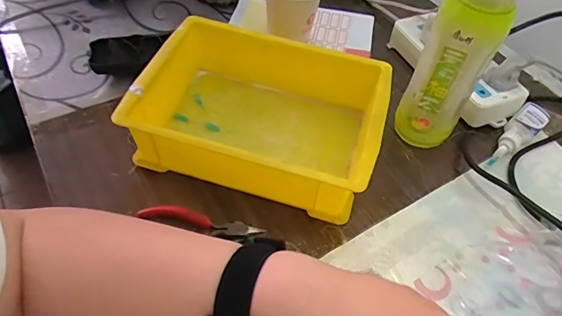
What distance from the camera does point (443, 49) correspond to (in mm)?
386

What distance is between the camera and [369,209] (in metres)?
0.42

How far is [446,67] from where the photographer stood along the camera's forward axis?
0.40 m

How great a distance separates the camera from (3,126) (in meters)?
1.11

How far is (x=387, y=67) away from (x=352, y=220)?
171mm

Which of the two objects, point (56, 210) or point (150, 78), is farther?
point (150, 78)

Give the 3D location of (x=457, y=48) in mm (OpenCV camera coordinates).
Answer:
(161, -99, 380)

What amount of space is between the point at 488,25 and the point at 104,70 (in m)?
0.41

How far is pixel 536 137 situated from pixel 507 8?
20.9 cm

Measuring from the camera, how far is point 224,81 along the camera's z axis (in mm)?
522

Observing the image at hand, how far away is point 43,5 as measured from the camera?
59.4 cm

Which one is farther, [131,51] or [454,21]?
[131,51]

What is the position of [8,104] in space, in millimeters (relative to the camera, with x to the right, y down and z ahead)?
(-689, -135, 1065)

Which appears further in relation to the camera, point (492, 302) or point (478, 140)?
point (478, 140)

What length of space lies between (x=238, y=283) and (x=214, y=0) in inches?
19.25

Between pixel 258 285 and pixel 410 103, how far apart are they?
298 mm

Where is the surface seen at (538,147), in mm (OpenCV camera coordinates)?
(305, -12, 492)

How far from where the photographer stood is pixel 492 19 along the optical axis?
353 mm

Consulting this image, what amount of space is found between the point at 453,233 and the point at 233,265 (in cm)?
26.5

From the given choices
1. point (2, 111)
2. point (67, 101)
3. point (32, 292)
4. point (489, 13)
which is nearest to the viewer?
point (32, 292)

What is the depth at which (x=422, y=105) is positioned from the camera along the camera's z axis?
43.9cm

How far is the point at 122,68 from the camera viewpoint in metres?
0.50

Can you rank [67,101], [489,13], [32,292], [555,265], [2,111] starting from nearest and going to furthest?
[32,292]
[489,13]
[555,265]
[67,101]
[2,111]
